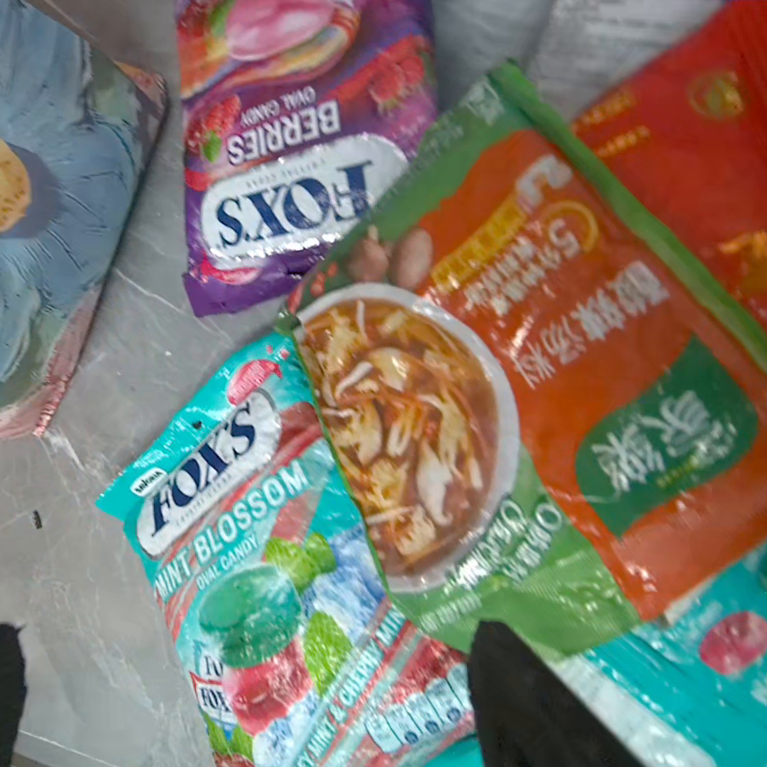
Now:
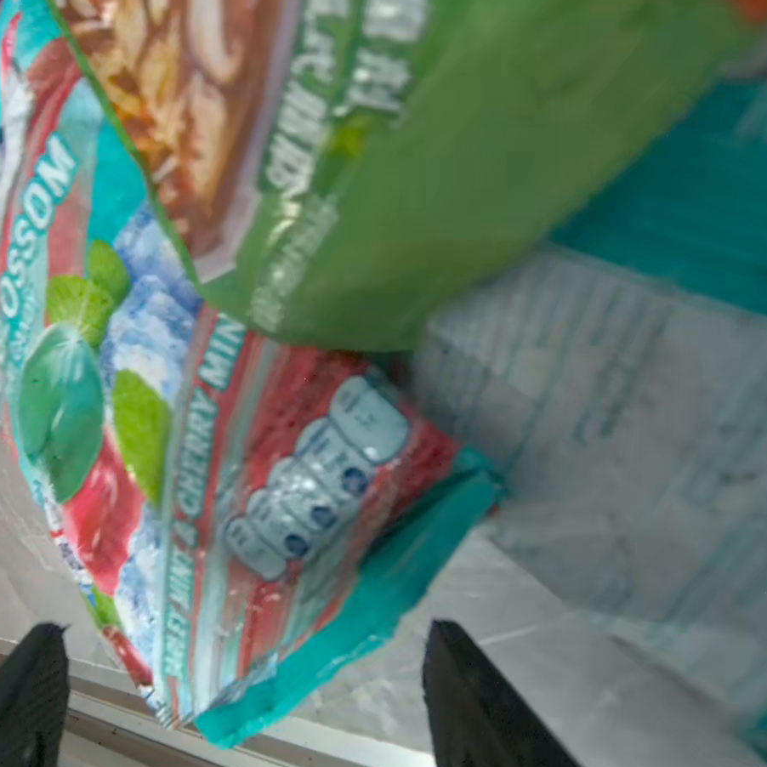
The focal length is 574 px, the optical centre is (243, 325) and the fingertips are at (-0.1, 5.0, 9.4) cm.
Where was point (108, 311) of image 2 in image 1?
[314, 573]
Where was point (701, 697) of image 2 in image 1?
out of view
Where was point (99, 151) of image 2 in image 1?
[328, 485]
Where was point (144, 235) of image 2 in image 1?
[352, 545]
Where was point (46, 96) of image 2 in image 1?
[292, 433]
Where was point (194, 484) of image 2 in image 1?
[353, 689]
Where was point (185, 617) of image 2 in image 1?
[314, 761]
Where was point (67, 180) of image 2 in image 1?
[300, 488]
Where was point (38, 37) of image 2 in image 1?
[293, 397]
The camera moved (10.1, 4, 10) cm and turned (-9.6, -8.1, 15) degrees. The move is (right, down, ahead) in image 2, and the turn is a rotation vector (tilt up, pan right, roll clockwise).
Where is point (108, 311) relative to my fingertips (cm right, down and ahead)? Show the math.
Match in image 1: (314, 573)
Lens distortion: small
Corrected for the turn = (314, 573) rotated by (9.6, 8.1, -15) degrees = (441, 437)
Parallax in x = 441 − 108 = 333 px
Pixels from centre = 441 − 243 = 198 px
Depth = (focal length × move right − pixels from centre × move ahead) / parallax = (574 × 10.1 − 198 × 10) / 333 = (5797.4 − 1980) / 333 = 3817.4 / 333 = 11.5 cm
Right of the camera = (x − centre x) × depth / focal length = (108 − 243) × 11.5 / 574 = -2.7 cm
Down from the camera = (y − centre y) × depth / focal length = (311 − 325) × 11.5 / 574 = -0.3 cm
Offset = (right, down, depth) − fingertips = (-2.7, -0.3, 11.5) − (-0.1, 5.0, 9.4) = (-2.6, -5.3, 2.1) cm
Between the fingers? no
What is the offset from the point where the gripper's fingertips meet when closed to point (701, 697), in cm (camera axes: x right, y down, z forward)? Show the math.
Match in image 1: out of view, so can't triangulate
Depth by eye ≈ 8.1 cm
Right of the camera ≈ 6.5 cm
Down from the camera ≈ 4.9 cm
Offset = (right, down, depth) − fingertips = (6.5, 4.9, 8.1) − (-0.1, 5.0, 9.4) = (6.6, -0.1, -1.3) cm
Between the fingers? no
